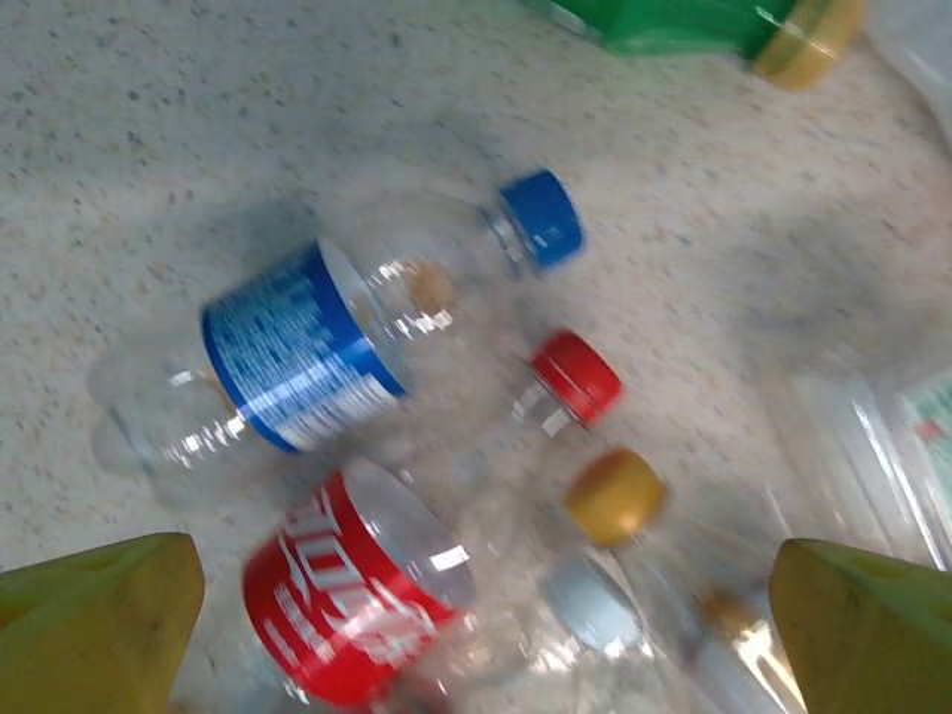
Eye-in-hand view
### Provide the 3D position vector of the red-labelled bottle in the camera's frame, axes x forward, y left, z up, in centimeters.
(16.3, 3.6, -6.8)

